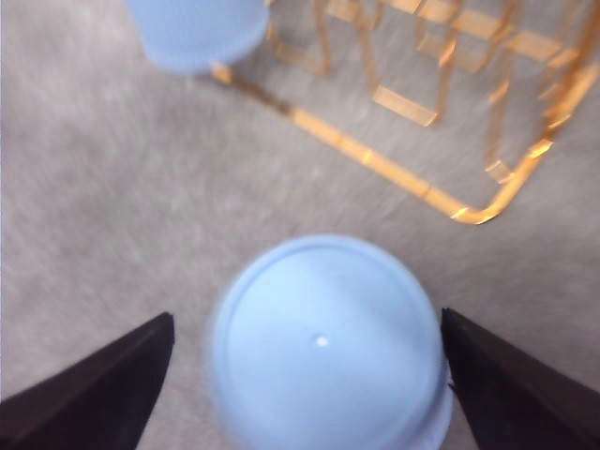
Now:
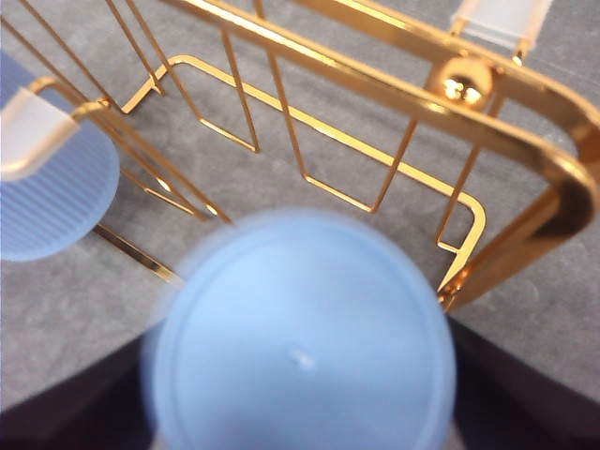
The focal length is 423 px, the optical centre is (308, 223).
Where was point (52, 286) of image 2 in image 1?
[194, 122]
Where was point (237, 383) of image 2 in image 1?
out of view
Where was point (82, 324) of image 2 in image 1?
[218, 149]
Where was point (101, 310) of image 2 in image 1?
[234, 140]
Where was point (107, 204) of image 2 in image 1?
[258, 35]
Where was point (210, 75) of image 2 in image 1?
out of view
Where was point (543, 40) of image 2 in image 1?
out of view
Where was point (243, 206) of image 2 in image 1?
[360, 68]
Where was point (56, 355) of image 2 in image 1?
[195, 170]
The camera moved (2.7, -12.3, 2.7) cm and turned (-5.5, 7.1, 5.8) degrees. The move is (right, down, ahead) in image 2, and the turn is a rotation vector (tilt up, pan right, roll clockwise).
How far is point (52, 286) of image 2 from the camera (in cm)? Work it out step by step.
Same point in image 1: (194, 122)
Lens distortion: small
Corrected for the turn = (194, 122) rotated by (5.5, -7.1, -5.8) degrees = (119, 88)
Parallax in y = 88 − 286 = -198 px
Pixels from centre = 88 − 223 = -135 px
Depth = (focal length × move down − pixels from centre × move ahead) ÷ parallax = (423 × (-12.3) − (-135) × 2.7) ÷ (-198) = (-5202.9 − (-364.5)) ÷ (-198) = -4838.4 ÷ (-198) = 24.4 cm
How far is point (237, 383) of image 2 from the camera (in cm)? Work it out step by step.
Same point in image 1: out of view, so can't triangulate
Depth by eye ≈ 8.6 cm
